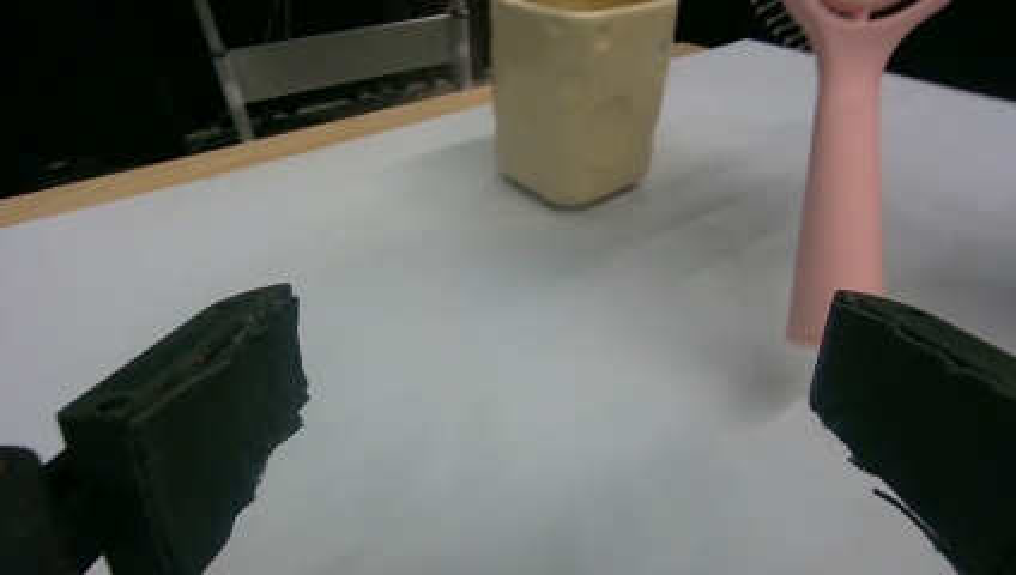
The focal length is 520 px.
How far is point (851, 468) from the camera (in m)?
0.185
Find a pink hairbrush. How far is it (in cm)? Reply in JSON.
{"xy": [856, 29], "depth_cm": 18.2}
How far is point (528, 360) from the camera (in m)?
0.226
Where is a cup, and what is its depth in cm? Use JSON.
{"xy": [581, 49], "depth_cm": 25.6}
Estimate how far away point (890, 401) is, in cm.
7.5
